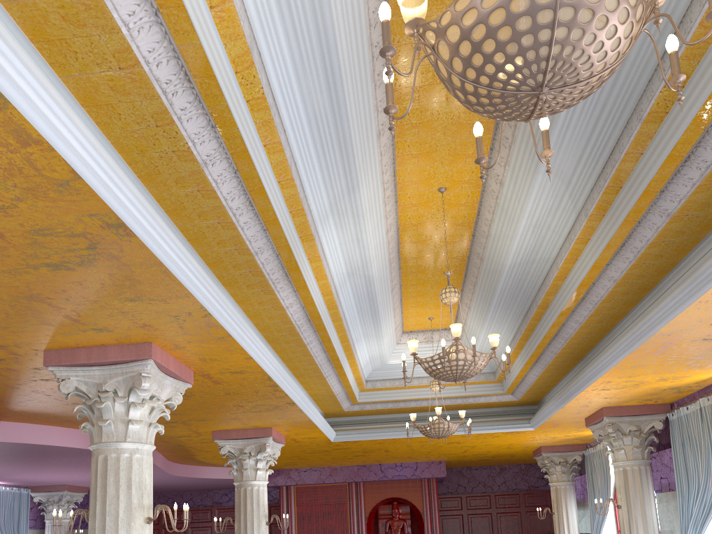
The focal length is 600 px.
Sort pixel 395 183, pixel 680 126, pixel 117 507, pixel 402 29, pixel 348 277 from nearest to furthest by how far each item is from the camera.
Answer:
pixel 680 126, pixel 402 29, pixel 117 507, pixel 395 183, pixel 348 277

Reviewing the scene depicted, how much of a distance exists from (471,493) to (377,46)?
15.5 metres

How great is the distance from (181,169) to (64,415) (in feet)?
18.7

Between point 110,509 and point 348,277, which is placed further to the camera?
point 348,277

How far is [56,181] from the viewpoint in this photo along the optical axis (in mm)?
3196

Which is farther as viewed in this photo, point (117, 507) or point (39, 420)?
point (39, 420)

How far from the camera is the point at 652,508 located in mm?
8985

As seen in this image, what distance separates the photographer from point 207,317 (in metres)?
5.00

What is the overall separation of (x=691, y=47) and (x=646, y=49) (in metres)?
0.37

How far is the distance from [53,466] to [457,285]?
27.6ft

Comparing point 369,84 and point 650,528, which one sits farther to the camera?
point 650,528

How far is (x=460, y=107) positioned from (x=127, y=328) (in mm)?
3387

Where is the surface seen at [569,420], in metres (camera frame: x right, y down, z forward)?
(3.86, 2.71, 10.51)

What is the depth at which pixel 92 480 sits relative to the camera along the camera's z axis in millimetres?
5324

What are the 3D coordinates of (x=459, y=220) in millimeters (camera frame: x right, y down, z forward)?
(1199, -504, 7323)

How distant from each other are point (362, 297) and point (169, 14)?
5.06 metres

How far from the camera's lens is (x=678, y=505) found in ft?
28.2

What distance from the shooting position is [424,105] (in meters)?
5.54

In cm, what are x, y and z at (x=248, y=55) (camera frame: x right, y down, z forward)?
(-60, -114, 378)

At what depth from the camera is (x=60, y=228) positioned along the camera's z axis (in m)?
3.61

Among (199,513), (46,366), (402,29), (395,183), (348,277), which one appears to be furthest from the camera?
(199,513)

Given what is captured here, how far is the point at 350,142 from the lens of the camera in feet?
16.7

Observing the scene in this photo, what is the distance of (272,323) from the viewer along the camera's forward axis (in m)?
6.81
